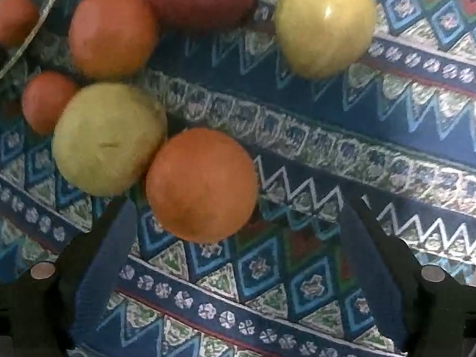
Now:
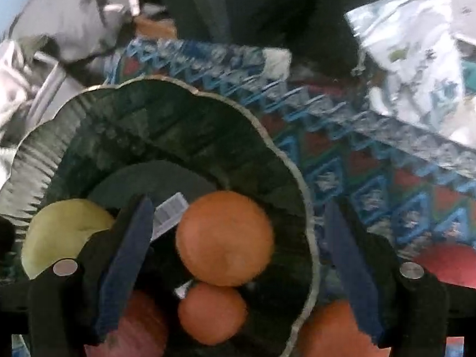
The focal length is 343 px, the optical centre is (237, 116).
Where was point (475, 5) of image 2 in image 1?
out of view
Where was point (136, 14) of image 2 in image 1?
out of view
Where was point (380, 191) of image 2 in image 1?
out of view
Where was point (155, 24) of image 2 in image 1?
out of view
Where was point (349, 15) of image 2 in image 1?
out of view
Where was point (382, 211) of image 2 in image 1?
out of view
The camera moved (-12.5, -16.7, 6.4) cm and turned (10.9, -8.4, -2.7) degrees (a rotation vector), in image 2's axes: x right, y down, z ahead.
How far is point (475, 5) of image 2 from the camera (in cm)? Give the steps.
Same point in image 1: out of view, so can't triangulate
Estimated depth ≈ 55.2 cm
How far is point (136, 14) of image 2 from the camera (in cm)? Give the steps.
Same point in image 1: out of view, so can't triangulate
Estimated depth ≈ 108.3 cm
